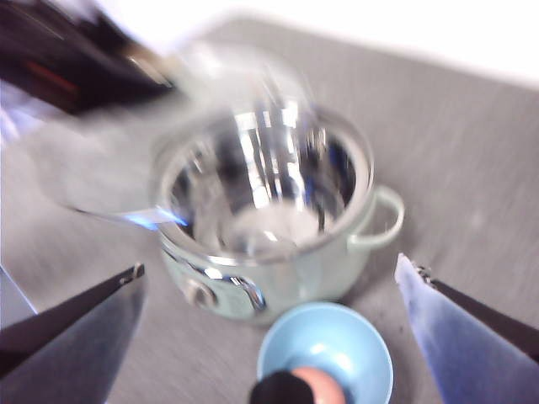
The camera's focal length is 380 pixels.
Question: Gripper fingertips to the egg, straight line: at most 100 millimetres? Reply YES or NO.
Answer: NO

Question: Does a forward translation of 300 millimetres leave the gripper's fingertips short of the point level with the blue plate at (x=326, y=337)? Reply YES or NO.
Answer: NO

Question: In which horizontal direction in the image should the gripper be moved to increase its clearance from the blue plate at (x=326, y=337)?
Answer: Left

